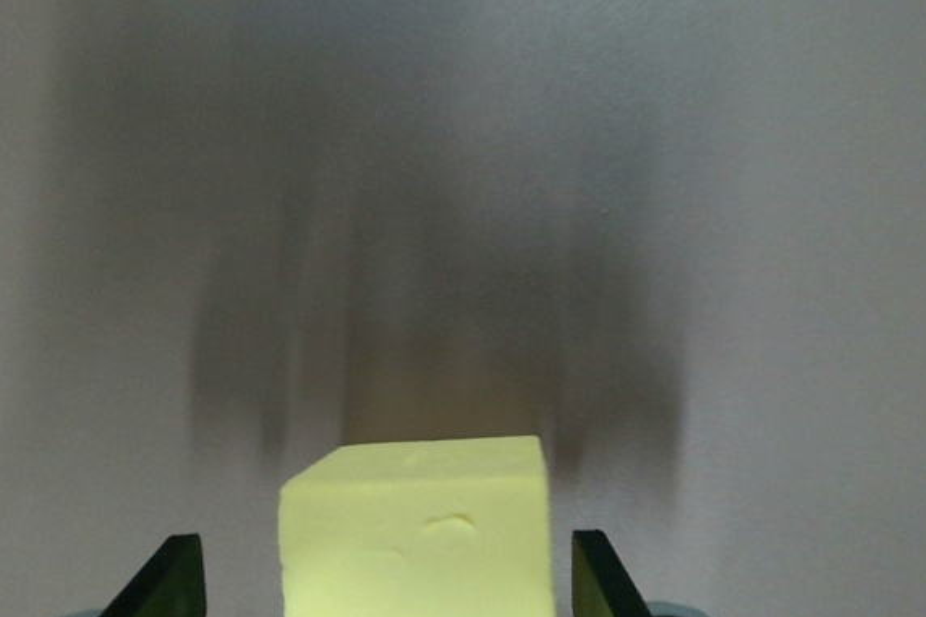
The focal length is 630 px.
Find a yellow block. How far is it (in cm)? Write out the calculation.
Position in the image: (415, 544)
Endpoints: (283, 581), (550, 566)
Span in the image = sqrt((550 - 283)^2 + (581 - 566)^2) = 267 px
Physical span: about 6.0 cm
Distance = focal length * physical span / span in the image = 630 * 6.0 / 267 = 14.2 cm
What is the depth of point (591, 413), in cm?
19.2
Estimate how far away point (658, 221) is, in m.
0.192
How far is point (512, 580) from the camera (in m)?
0.137
